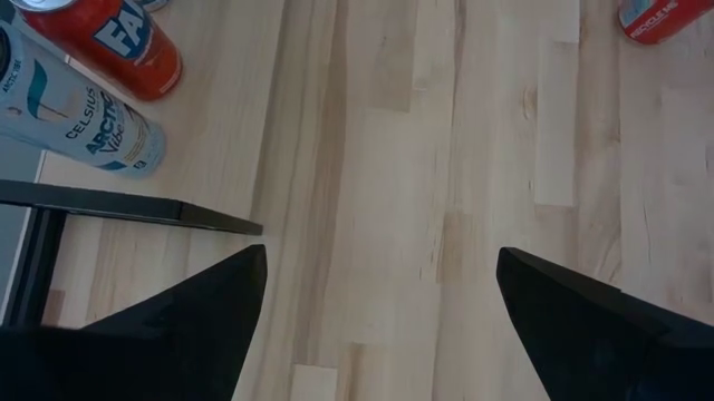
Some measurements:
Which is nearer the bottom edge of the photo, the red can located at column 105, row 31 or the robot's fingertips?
the robot's fingertips
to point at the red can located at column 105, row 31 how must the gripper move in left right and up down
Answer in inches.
7.3 left / 3.3 up
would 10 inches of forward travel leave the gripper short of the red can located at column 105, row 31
no
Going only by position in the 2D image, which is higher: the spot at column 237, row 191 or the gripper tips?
the spot at column 237, row 191
